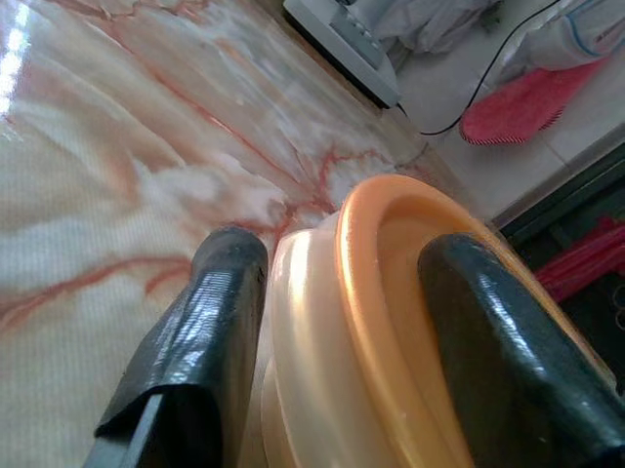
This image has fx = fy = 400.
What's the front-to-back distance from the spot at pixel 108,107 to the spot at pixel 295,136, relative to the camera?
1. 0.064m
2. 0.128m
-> 2
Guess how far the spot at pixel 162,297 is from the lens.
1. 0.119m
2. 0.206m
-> 1
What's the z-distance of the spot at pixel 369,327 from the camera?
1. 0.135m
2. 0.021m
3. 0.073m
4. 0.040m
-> 3
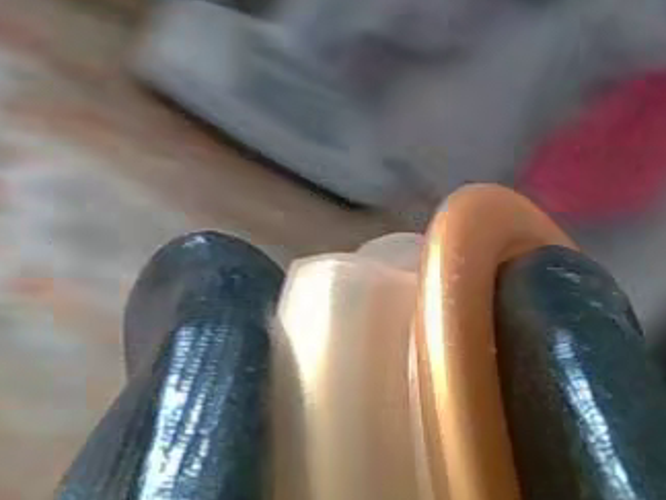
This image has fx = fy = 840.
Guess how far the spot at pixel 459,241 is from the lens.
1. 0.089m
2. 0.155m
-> 1
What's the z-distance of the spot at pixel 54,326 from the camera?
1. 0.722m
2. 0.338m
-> 2
